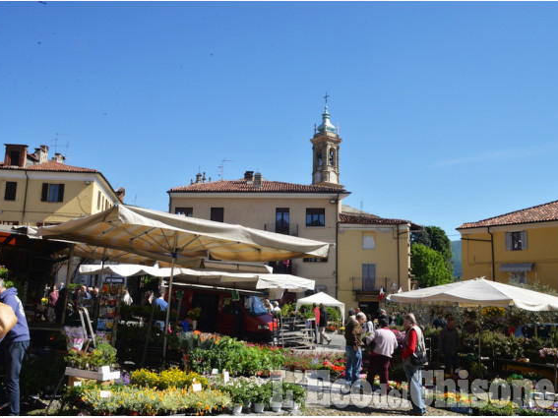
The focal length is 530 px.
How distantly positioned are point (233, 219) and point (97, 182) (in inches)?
398

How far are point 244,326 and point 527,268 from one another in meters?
22.9

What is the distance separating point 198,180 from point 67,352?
41411 millimetres

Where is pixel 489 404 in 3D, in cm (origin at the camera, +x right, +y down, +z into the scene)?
(323, 301, 816)

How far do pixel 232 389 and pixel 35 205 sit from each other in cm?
3318

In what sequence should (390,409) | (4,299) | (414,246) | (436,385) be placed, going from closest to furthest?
(4,299) < (390,409) < (436,385) < (414,246)

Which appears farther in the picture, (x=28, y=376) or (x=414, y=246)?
(x=414, y=246)

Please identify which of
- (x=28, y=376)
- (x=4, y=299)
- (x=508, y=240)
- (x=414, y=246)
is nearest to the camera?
(x=4, y=299)

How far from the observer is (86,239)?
8670mm

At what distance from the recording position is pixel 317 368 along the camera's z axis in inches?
460

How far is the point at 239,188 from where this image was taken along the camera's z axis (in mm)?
41843

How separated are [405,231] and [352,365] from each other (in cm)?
3018

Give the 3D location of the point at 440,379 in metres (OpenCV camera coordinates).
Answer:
(3.29, 3.47, 10.82)

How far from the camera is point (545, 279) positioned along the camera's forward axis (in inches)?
1304

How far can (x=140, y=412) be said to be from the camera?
21.5 feet

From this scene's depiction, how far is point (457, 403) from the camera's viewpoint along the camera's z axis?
8.68m

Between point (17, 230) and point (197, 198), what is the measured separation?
30.4 meters

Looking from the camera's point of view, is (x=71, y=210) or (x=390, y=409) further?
(x=71, y=210)

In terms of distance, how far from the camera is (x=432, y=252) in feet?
212

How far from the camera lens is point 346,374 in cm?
1047

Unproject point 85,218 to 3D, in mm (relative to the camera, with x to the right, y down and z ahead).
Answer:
(-2565, 131, 7079)

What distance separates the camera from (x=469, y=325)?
11423 mm
